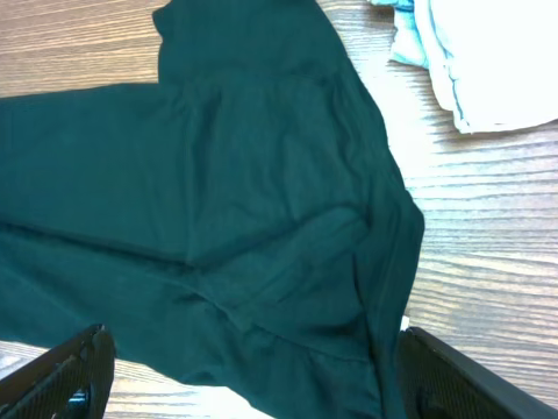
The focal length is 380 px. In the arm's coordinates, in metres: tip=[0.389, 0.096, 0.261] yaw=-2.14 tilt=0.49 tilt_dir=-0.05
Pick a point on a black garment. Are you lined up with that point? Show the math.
Black garment: pixel (183, 210)
Where the gripper would land: (327, 244)
Gap right in the image ≈ -0.150 m
Gap up in the image ≈ 0.030 m
Image right, in the arm's axes = (cos(yaw), sin(yaw)) = (cos(-2.14), sin(-2.14)) = (-0.539, -0.842)
Image up, in the arm's axes = (-sin(yaw), cos(yaw)) = (0.842, -0.539)
Move = gap right × image right + gap up × image up = -0.150 × (-0.539, -0.842) + 0.030 × (0.842, -0.539) = (0.106, 0.110) m
New position = tip + move = (0.389, 0.096) + (0.106, 0.110) = (0.495, 0.206) m
Distance to move = √(0.106² + 0.110²) = 0.153 m
Lined up (within 0.02 m)? 0.153 ≥ 0.02, so no
